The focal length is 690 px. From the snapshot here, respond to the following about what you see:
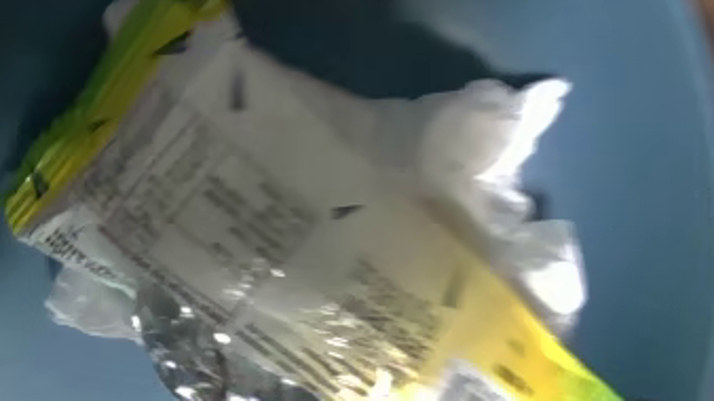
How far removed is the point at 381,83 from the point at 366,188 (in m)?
0.049

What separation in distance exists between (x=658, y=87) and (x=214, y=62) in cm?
9.3

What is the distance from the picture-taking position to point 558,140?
0.531ft

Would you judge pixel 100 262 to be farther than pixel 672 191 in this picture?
No

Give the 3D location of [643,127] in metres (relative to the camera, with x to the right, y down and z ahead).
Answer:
(0.061, -0.016, 0.154)

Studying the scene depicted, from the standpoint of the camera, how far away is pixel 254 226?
0.365 ft

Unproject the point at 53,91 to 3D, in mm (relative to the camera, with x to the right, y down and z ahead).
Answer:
(-57, -20, 124)

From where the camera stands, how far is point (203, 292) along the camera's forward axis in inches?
4.38

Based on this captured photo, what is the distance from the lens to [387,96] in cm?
15.8

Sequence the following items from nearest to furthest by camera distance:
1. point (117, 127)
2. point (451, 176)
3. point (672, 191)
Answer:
point (117, 127) < point (451, 176) < point (672, 191)

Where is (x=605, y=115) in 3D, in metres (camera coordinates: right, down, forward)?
(0.054, -0.019, 0.155)

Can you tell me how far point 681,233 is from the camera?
0.157m

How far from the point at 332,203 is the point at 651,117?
0.079m

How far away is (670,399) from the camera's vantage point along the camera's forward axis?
0.159 m

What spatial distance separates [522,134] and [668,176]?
1.32 inches

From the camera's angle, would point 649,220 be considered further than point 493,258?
Yes

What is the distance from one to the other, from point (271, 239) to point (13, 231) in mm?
44

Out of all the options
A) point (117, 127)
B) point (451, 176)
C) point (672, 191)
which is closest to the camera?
point (117, 127)

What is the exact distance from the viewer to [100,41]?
4.98 inches

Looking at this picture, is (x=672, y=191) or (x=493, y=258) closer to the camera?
(x=493, y=258)

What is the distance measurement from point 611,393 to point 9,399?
124 mm

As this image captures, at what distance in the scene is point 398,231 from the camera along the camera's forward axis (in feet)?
0.383

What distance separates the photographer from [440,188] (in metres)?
0.131
